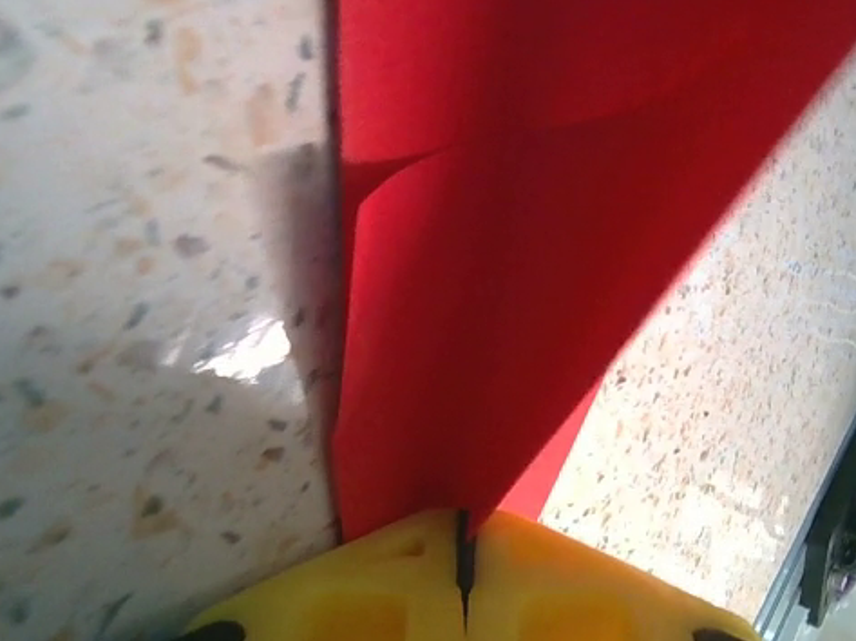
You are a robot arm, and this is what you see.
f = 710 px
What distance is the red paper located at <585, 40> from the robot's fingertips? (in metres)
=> It measures 0.065 metres.
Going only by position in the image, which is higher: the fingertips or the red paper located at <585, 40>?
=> The red paper located at <585, 40> is higher in the image.
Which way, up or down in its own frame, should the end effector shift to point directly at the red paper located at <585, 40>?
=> Shift up.
